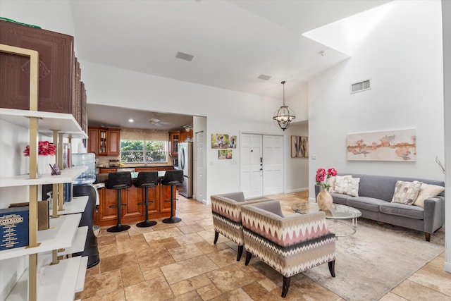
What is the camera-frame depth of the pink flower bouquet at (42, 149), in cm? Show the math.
Opposite edges: (24, 150), (56, 149)
True span parallel to the image plane ≈ 19.3 cm
Apparent span = √((56 − 24)² + (150 − 149)²) = 32 px
Focal length ≈ 210 px
Distance = focal length × true span / apparent span = 210 × 19.3 / 32 = 126.7 cm
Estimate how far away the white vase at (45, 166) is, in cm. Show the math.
Opposite edges: (46, 155), (46, 174)
True span parallel to the image plane ≈ 11.7 cm
Apparent span = 174 − 155 = 19 px
Distance = focal length × true span / apparent span = 210 × 11.7 / 19 = 129.3 cm
